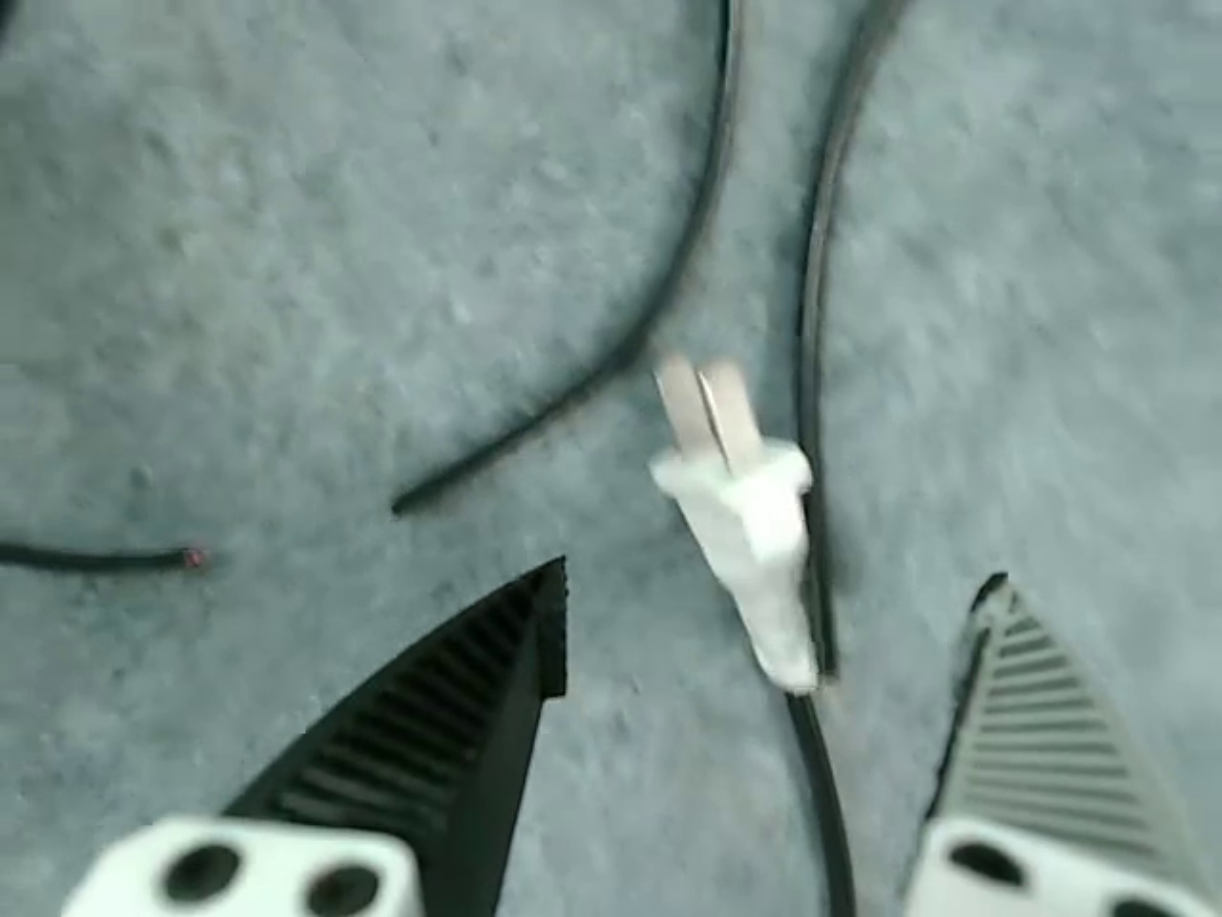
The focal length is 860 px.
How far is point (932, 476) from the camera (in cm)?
13.3
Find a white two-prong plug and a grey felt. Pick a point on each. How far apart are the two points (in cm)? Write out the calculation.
White two-prong plug: pixel (736, 482), depth ≈ 12.5 cm
Grey felt: pixel (316, 237), depth ≈ 14.1 cm
Difference across the image ≈ 7.7 cm
Depth difference = 14.1 - 12.5 = 1.6 cm
Total distance = √(difference across the image² + depth difference²) = √(7.7² + 1.6²) = 7.9 cm
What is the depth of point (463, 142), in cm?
13.3
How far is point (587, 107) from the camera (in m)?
0.13
